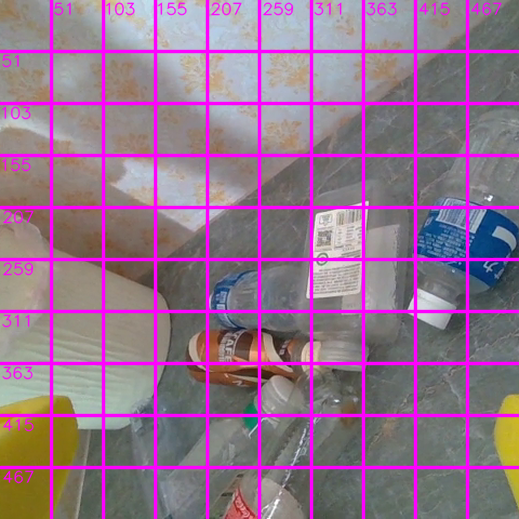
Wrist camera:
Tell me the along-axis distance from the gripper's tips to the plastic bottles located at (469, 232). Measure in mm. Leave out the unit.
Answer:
195
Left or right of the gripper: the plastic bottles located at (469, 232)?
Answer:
right
